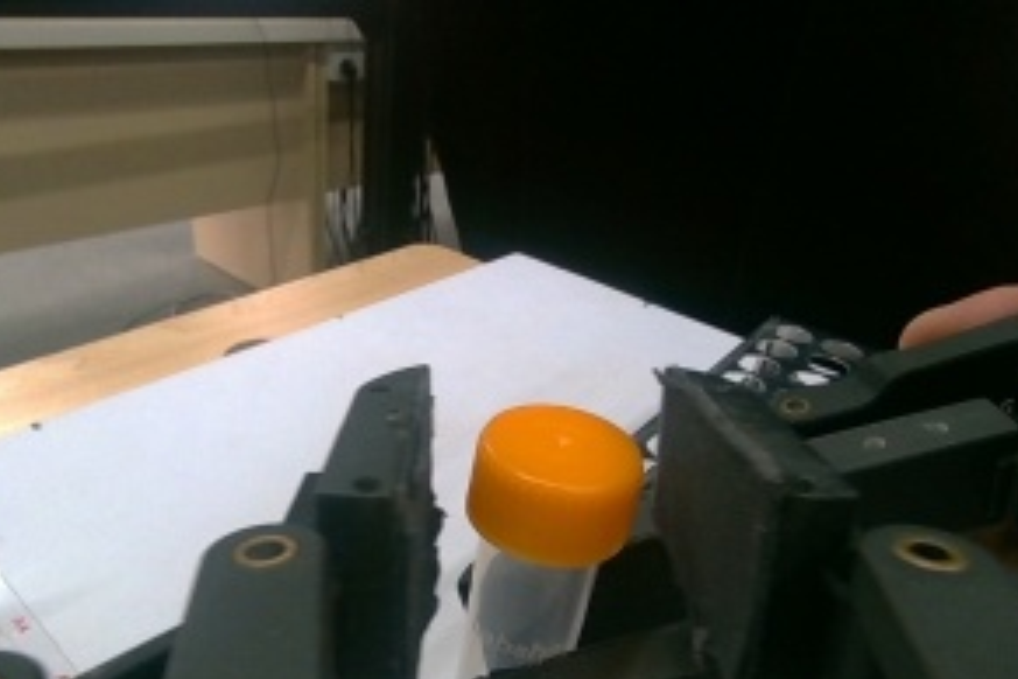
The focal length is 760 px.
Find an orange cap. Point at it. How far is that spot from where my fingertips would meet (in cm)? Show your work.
Where the fingertips would meet: at (534, 432), depth ≈ 11.2 cm
Orange cap: at (557, 463), depth ≈ 9.1 cm
Forward = object depth - fingertip depth = 9.1 - 11.2 = -2.1 cm
Right of the fingertips ≈ 0.1 cm
Down from the fingertips ≈ 0.3 cm
Straight-line distance = √(forward² + right² + down²) = √((-2.1)² + 0.1² + 0.3²) = 2.1 cm
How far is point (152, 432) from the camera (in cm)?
38.1
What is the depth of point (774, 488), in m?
0.072
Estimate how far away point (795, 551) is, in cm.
7.2
